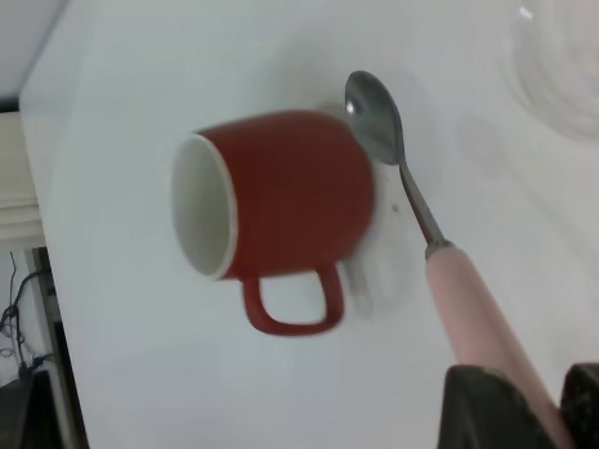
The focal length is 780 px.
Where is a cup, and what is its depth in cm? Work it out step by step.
Location: (273, 197)
Edge pixels: (273, 113), (273, 333)
Size in the image = 333 - 113 = 220 px
True size ≈ 11.5 cm
Distance from the camera = focal length × true size / size in the image = 780 × 11.5 / 220 = 40.8 cm
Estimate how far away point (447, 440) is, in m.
0.124
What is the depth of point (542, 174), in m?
0.324
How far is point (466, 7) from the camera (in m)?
0.349
